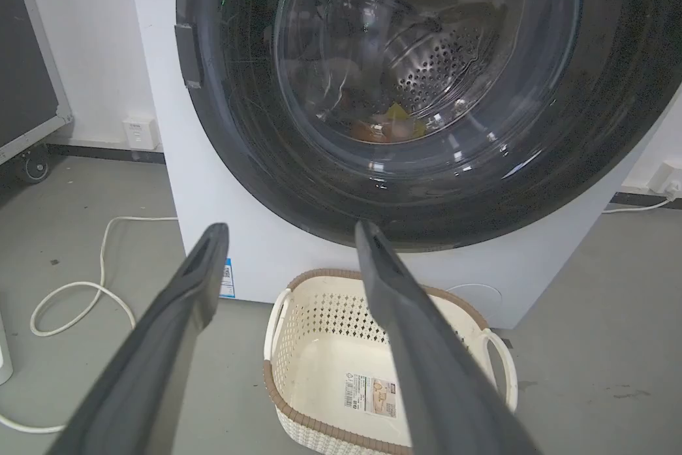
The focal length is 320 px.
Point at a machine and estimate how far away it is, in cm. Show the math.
Pixel: (438, 111)
Opposite edges: (166, 156), (637, 156)
Apparent size = 637 - 166 = 471 px
True size ≈ 60.2 cm
Depth = focal length × true size / apparent size = 320 × 60.2 / 471 = 40.9 cm
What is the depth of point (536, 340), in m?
0.605
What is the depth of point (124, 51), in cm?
91.9
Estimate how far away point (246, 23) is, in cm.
32.9
